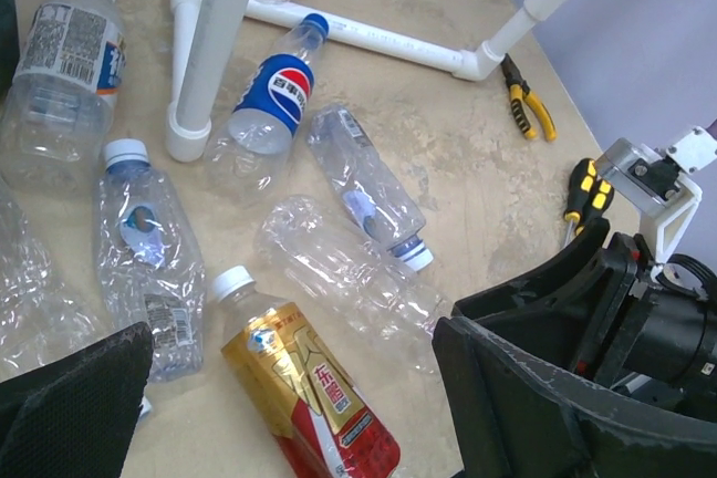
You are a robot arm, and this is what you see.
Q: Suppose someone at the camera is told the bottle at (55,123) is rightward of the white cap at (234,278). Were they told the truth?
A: no
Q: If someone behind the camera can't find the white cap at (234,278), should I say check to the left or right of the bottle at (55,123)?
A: right
